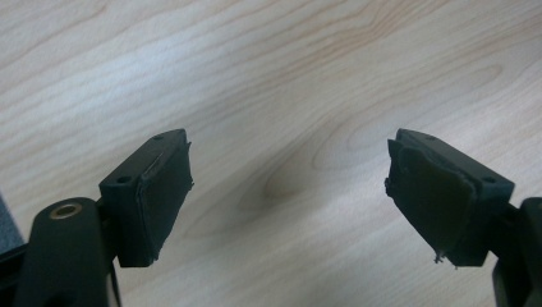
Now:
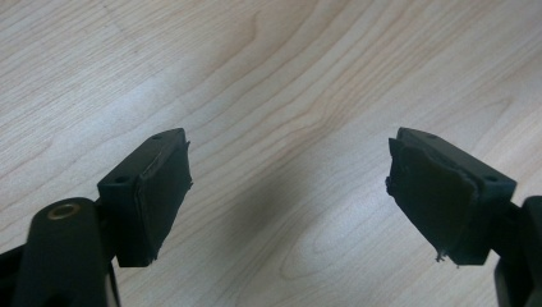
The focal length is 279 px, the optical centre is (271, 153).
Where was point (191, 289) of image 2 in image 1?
[224, 164]
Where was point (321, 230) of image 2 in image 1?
[356, 130]
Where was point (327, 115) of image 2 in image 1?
[378, 21]
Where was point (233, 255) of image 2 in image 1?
[268, 139]
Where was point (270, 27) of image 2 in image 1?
out of view
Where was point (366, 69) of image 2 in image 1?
out of view
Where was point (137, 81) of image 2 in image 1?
out of view
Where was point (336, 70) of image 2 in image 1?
out of view
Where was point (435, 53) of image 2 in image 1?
out of view
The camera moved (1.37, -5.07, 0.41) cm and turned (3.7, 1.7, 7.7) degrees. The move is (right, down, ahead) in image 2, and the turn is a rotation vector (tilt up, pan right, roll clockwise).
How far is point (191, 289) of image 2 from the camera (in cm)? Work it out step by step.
In image 1: (224, 164)
Lens distortion: small
Corrected for the turn = (224, 164) rotated by (-3.7, -1.7, -7.7) degrees = (218, 189)
Disparity in y = 189 - 289 = -100 px
Pixels from centre = 189 - 153 = 36 px
Depth = (focal length · move down - pixels from centre · move ahead) / disparity = (279 · (-5.07) - 36 · 0.41) / (-100) = (-1414.53 - 14.76) / (-100) = -1429.29 / (-100) = 14.3 cm
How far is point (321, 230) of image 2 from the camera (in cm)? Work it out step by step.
In image 1: (356, 130)
Lens distortion: small
Corrected for the turn = (356, 130) rotated by (-3.7, -1.7, -7.7) degrees = (344, 138)
Disparity in y = 138 - 230 = -92 px
Pixels from centre = 138 - 153 = -15 px
Depth = (focal length · move down - pixels from centre · move ahead) / disparity = (279 · (-5.07) - (-15) · 0.41) / (-92) = (-1414.53 - (-6.15)) / (-92) = -1408.38 / (-92) = 15.3 cm
